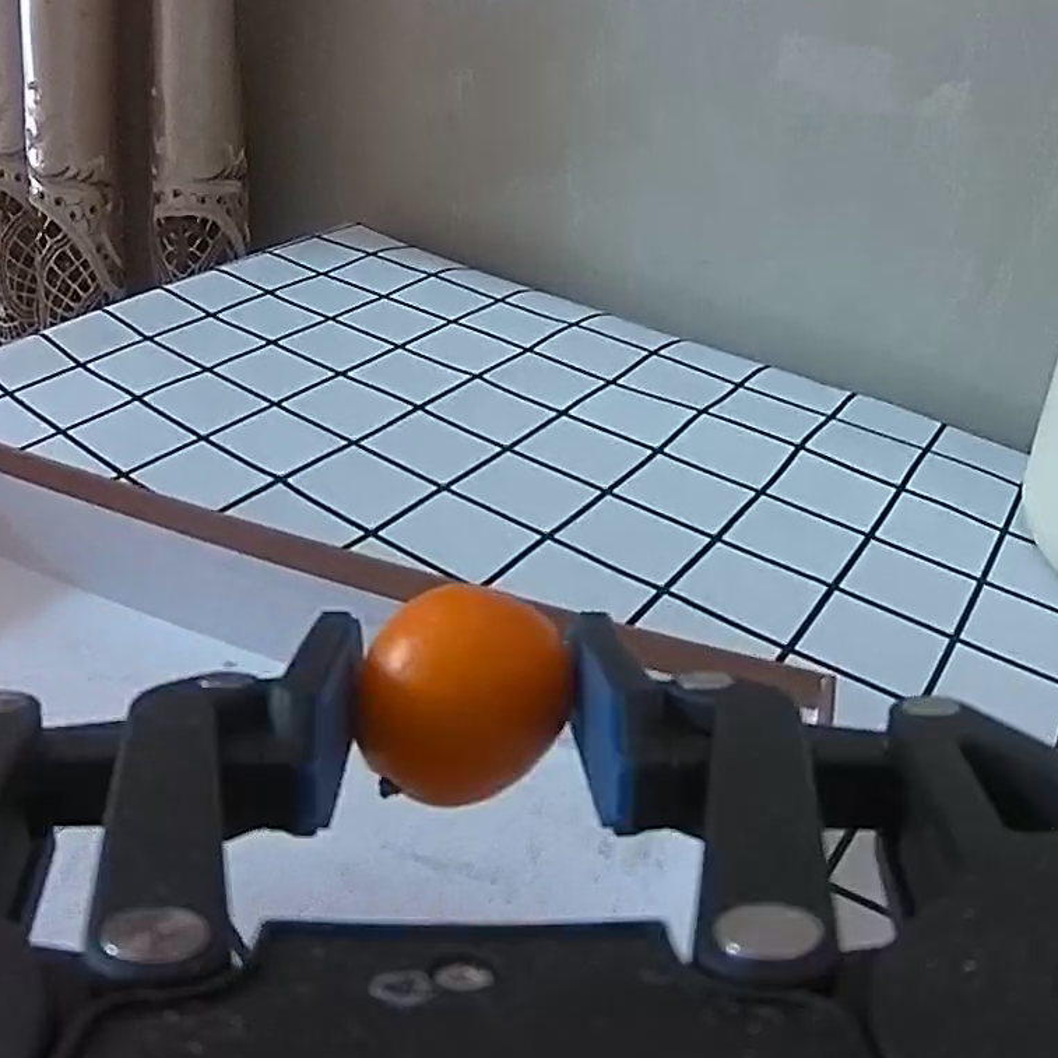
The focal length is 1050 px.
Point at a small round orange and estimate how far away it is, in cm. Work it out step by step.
Position in the image: (463, 699)
Edge pixels: (388, 782), (530, 607)
Size in pixels = sqrt((530 - 388)**2 + (782 - 607)**2) = 225 px
Physical size ~ 2.9 cm
Distance from the camera = focal length * physical size / size in pixels = 1050 * 2.9 / 225 = 13.5 cm
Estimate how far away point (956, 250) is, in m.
0.453
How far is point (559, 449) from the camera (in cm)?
42.7
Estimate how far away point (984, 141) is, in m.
0.428
